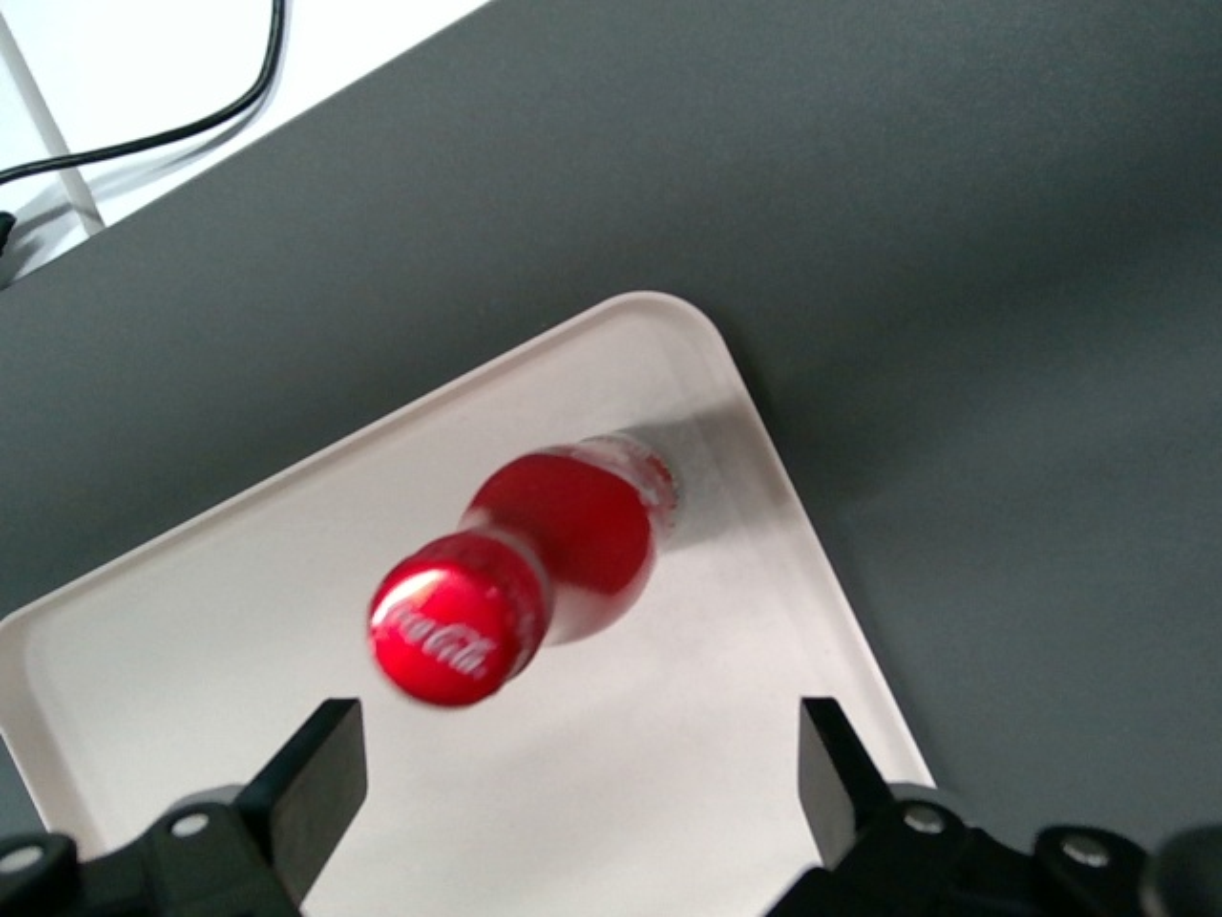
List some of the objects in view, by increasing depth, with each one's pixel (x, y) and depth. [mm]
1. red Coca-Cola bottle: [558, 543]; 166 mm
2. white plastic tray: [648, 765]; 303 mm
3. black cable: [275, 42]; 309 mm

